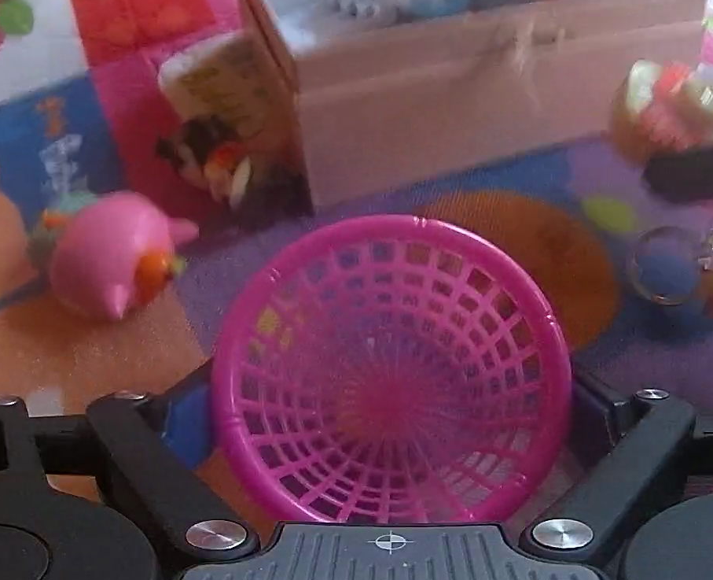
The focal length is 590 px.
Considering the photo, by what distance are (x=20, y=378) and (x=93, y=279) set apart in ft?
0.17

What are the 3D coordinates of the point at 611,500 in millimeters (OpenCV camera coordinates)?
(33, 28, 69)

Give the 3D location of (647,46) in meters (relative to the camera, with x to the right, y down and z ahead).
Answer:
(0.128, -0.104, 0.219)

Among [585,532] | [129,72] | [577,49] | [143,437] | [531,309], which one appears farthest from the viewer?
[129,72]

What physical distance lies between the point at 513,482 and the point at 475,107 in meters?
0.15

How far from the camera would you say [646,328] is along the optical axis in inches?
7.07

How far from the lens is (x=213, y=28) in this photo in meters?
0.37

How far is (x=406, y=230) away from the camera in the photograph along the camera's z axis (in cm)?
13.0

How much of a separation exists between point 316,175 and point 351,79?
39 mm

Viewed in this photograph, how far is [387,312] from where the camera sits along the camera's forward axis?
0.13m

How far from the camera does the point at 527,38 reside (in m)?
0.20

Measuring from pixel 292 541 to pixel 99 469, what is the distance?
45 millimetres

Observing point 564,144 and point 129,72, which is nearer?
point 564,144

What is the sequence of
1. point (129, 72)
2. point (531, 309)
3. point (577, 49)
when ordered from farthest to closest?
point (129, 72)
point (577, 49)
point (531, 309)

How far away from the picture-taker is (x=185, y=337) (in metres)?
0.20

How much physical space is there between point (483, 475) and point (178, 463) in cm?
6.6

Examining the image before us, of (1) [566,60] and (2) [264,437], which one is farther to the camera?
(1) [566,60]

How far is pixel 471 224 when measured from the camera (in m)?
0.22

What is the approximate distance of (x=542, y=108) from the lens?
0.740 feet

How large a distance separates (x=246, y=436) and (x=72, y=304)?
105 millimetres

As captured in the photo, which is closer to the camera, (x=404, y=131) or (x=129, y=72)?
(x=404, y=131)

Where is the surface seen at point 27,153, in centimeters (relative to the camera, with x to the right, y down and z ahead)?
(-18.6, -7.1, 28.7)

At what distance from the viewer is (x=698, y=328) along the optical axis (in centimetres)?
17.6
